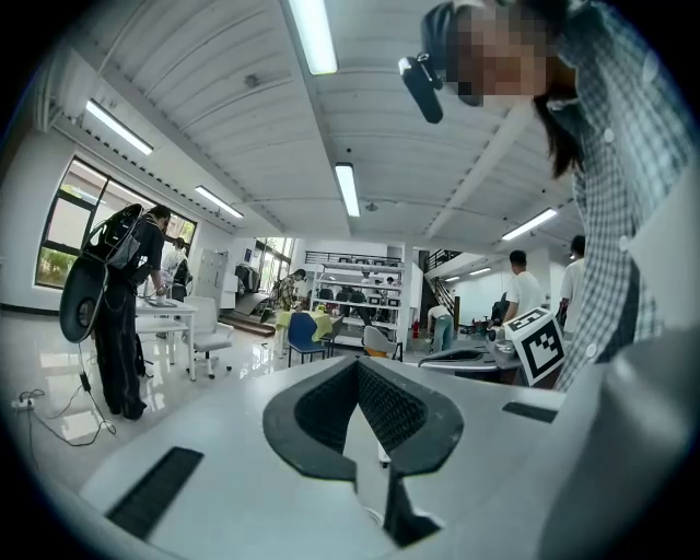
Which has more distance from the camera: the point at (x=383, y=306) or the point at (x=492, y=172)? point at (x=383, y=306)
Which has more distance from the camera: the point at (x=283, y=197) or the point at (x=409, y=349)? point at (x=409, y=349)
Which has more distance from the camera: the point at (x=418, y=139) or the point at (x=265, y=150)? point at (x=265, y=150)
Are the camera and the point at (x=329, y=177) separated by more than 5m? no
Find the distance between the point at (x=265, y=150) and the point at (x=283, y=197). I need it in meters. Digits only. 1.13
